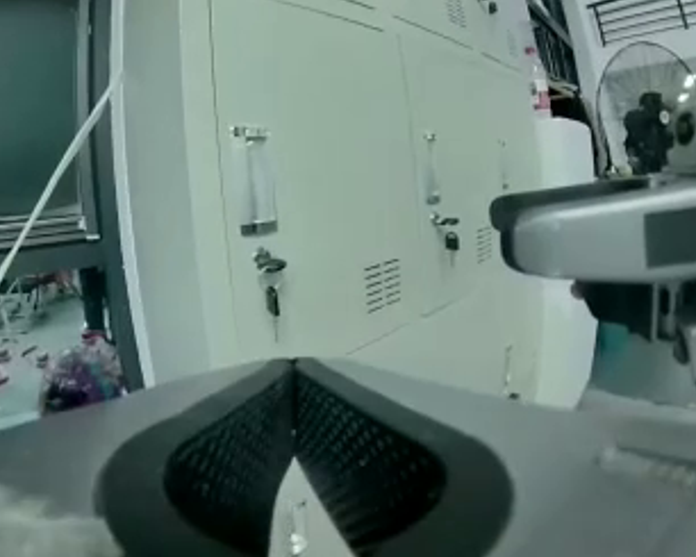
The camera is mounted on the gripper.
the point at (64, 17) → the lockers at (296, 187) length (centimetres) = 96.0
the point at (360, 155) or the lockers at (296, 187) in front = lockers at (296, 187)
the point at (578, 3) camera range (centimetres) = 382.7
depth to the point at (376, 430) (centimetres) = 8.4
